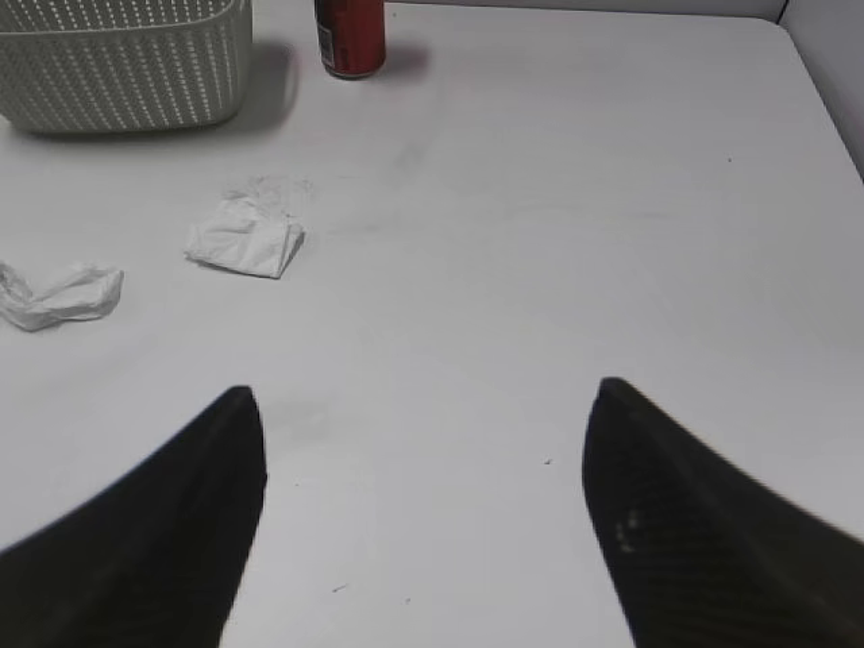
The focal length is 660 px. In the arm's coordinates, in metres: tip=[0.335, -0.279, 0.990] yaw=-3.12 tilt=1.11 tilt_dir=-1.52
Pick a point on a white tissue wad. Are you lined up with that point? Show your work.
White tissue wad: at (247, 239)
Where the gripper would land, going straight down: below the image
Gap right in the image ≈ -0.121 m
Gap up in the image ≈ 0.243 m
Image right, in the arm's axes = (cos(yaw), sin(yaw)) = (cos(-3.12), sin(-3.12)) = (-1.000, -0.022)
Image up, in the arm's axes = (-sin(yaw), cos(yaw)) = (0.022, -1.000)
Move = gap right × image right + gap up × image up = -0.121 × (-1.000, -0.022) + 0.243 × (0.022, -1.000) = (0.126, -0.240) m
New position = tip + move = (0.335, -0.279) + (0.126, -0.240) = (0.461, -0.519) m
Length of the move = √(0.126² + (-0.240)²) = 0.271 m
Lined up (within 0.02 m)? 0.271 ≥ 0.02, so no
